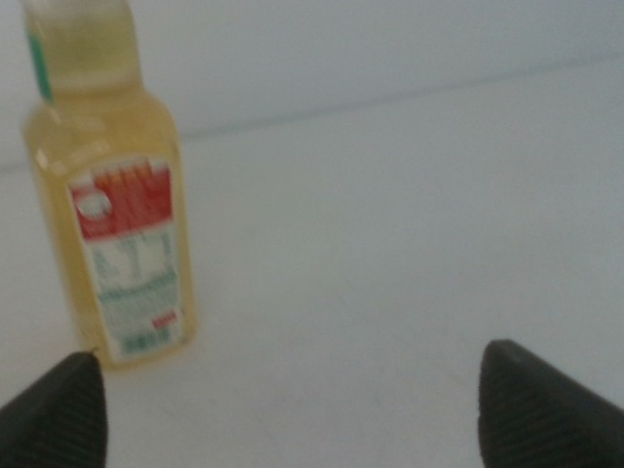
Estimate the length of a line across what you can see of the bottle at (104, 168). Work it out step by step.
Actual size ≈ 5.8 cm
Edge pixels: (36, 186), (177, 151)
Size in the image = sqrt((177 - 36)^2 + (186 - 151)^2) = 145 px
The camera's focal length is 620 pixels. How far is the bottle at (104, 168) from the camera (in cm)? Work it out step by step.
Distance = focal length * actual size / size in the image = 620 * 5.8 / 145 = 24.8 cm
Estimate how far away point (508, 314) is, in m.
0.369
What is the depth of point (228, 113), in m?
0.540
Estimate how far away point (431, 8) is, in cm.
55.1
